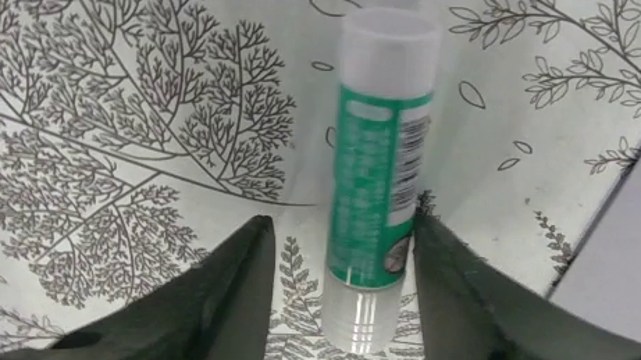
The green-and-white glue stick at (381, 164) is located 31 mm from the end effector's fingertips.
